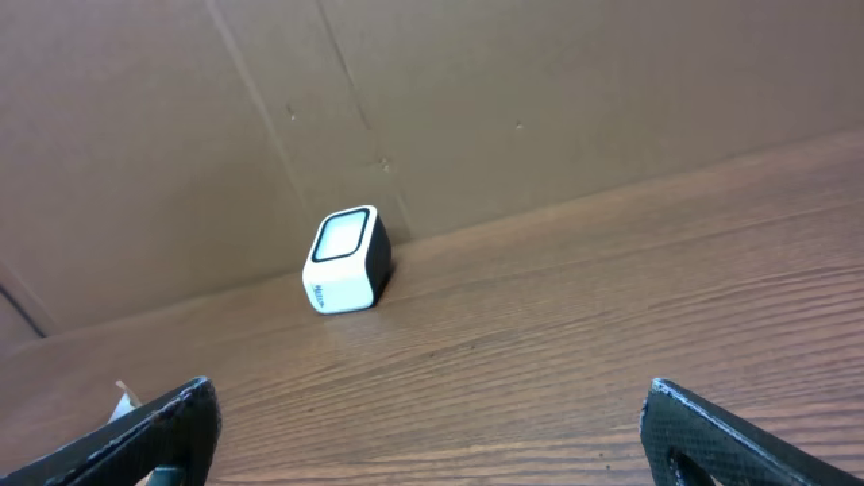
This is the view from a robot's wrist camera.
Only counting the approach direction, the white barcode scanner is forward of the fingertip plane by 381 millimetres.
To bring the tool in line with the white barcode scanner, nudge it left.
